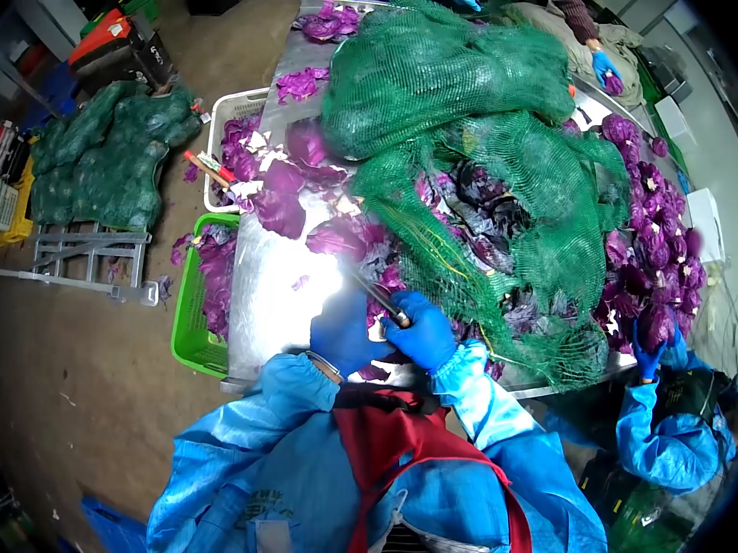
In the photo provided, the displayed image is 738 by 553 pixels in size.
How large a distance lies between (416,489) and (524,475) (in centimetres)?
14.9

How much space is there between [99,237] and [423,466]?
4.736 ft

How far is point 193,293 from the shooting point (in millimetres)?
946

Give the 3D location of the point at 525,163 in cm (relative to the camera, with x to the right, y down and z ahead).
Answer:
(31.2, -22.1, 46.9)

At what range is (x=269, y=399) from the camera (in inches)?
12.08

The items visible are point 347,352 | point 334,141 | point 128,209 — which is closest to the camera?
point 347,352

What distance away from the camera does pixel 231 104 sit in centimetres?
99.6

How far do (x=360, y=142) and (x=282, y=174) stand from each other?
15.0 cm

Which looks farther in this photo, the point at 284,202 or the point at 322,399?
the point at 284,202

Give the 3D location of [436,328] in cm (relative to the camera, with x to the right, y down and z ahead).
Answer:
(8.9, 6.8, 36.2)

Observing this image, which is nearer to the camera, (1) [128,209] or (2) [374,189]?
(2) [374,189]

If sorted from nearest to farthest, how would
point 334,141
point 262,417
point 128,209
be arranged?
1. point 262,417
2. point 334,141
3. point 128,209

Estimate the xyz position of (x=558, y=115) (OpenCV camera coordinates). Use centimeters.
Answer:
(44.2, -36.7, 46.5)

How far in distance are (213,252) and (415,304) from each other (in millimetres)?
881

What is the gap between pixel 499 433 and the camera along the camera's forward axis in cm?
30.5

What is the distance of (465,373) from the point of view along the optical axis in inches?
12.89

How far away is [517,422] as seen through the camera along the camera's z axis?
1.005 ft

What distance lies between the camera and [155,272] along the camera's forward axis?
1.07m

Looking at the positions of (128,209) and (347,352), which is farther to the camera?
(128,209)

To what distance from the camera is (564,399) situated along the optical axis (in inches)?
28.08

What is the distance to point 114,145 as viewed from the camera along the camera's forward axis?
0.84 meters

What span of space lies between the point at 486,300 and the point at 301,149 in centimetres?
42.5

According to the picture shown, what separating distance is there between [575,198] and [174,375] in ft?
5.22
